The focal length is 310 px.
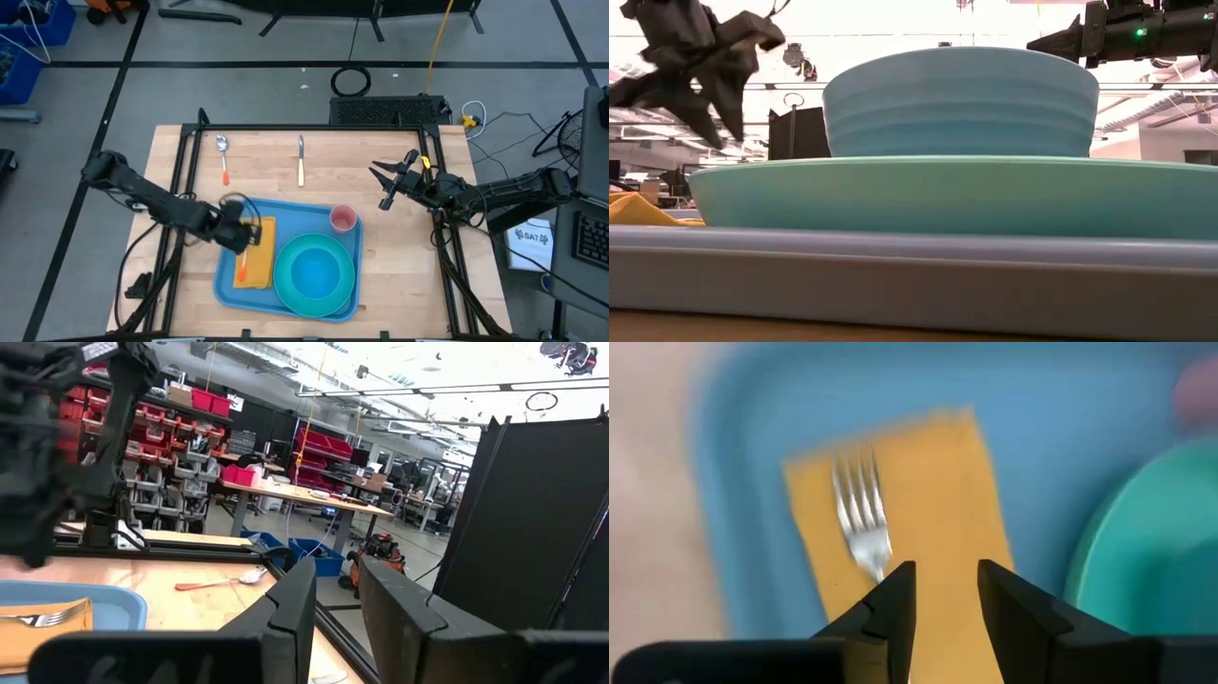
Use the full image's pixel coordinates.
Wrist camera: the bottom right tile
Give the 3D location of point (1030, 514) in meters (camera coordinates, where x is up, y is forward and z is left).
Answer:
(0.001, 0.212, -0.079)

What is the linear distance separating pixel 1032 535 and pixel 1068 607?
0.496ft

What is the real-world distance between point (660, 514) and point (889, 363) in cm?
14.8

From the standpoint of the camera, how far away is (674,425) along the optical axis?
0.504 feet

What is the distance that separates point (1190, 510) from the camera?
0.243m

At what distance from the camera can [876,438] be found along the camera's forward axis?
182 millimetres

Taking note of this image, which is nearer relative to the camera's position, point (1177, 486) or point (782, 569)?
point (782, 569)

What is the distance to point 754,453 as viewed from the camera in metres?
0.161

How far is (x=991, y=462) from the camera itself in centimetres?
20.2

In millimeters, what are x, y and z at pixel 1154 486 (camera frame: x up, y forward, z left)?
(21, 222, -174)

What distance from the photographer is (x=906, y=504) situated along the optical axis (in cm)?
18.6

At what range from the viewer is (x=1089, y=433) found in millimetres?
221

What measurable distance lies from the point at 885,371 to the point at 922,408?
0.099 feet

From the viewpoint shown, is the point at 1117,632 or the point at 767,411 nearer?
the point at 1117,632

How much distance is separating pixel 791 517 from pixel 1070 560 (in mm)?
191

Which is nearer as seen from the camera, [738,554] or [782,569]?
[738,554]

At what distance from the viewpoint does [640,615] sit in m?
0.156

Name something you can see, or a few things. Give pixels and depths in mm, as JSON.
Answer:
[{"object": "fork", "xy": [861, 522], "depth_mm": 176}]
